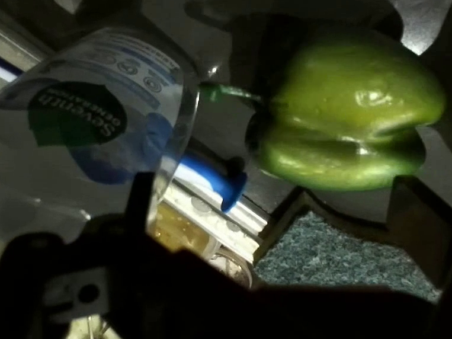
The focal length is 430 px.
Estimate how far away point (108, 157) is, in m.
0.163
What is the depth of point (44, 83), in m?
0.185
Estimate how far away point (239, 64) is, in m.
0.264
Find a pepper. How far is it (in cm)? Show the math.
Pixel: (332, 136)
Endpoints: (254, 155), (428, 70)
Apparent span = sqrt((428 - 254)^2 + (155 - 70)^2) = 194 px
Physical span: about 8.2 cm
Distance = focal length * physical span / apparent span = 430 * 8.2 / 194 = 18.2 cm
